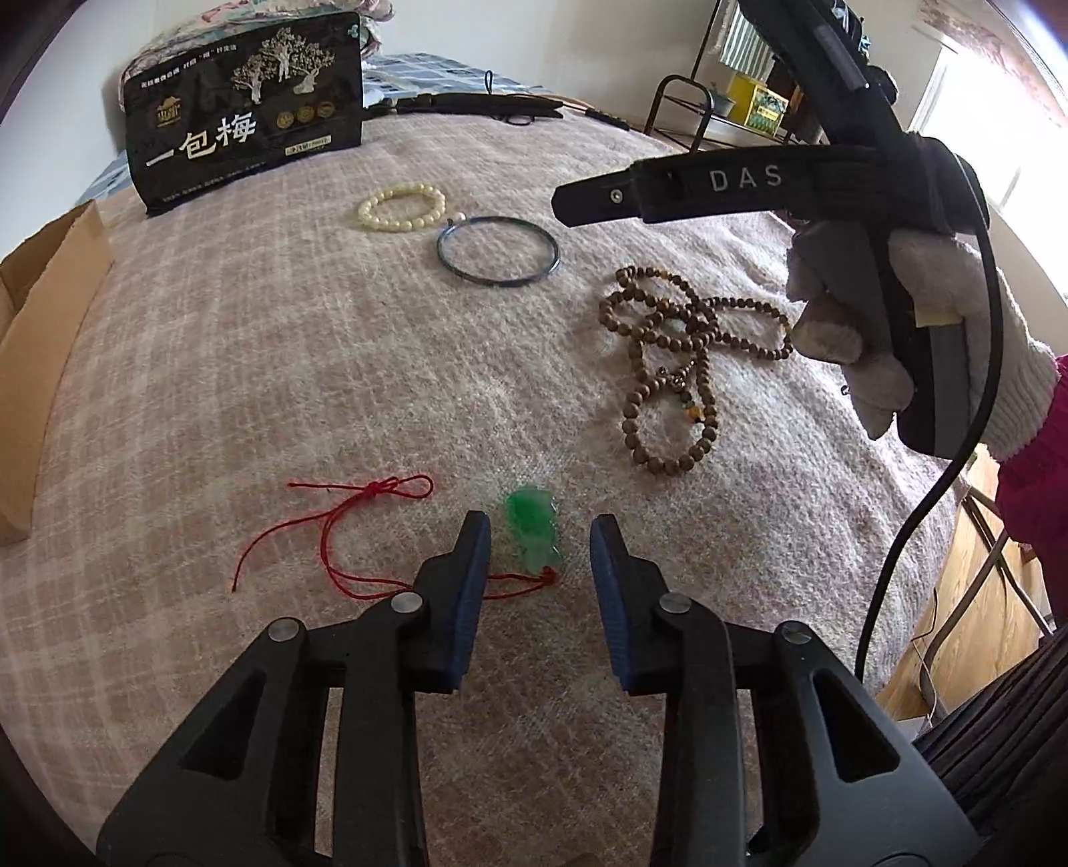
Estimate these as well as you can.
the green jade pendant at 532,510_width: 1.4 centimeters
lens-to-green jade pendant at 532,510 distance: 13.9 centimeters
